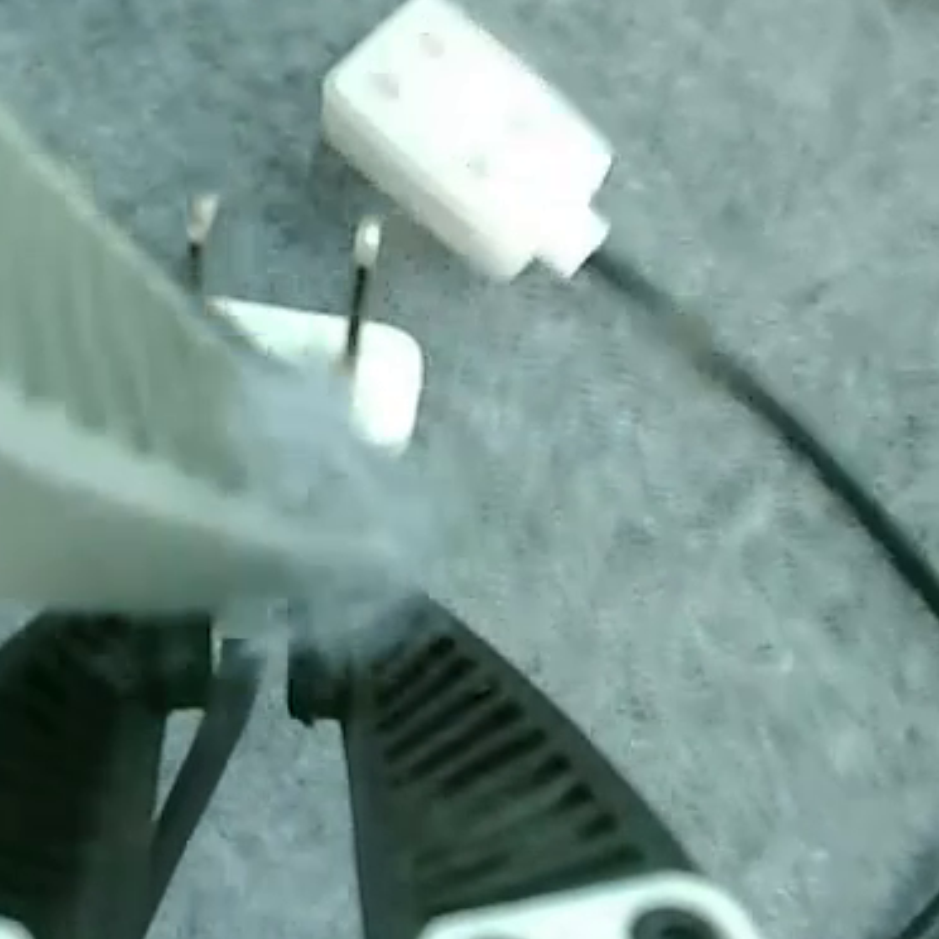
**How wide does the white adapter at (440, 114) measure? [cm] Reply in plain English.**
I'd put it at 3.3 cm.

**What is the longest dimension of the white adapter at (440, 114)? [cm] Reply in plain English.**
5.6 cm end to end.

